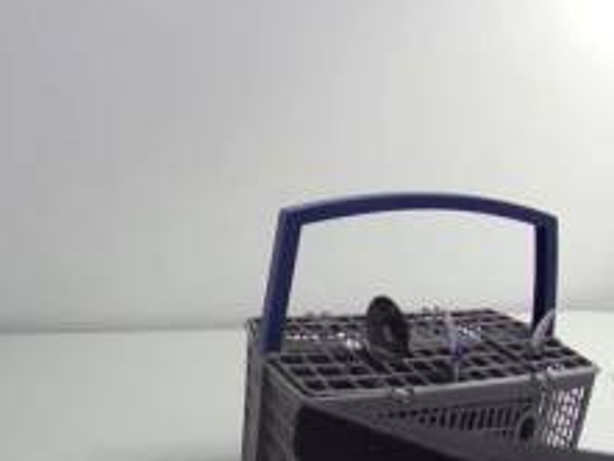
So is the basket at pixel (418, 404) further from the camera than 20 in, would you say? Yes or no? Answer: no
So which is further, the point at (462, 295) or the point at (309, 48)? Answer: the point at (462, 295)
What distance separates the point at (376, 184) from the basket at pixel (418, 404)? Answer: 22.2 in
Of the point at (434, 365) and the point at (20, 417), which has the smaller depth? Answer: the point at (434, 365)
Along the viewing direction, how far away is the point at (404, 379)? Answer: 14.1 in
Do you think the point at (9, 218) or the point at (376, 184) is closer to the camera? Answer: the point at (9, 218)
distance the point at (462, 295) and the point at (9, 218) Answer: 26.3 in
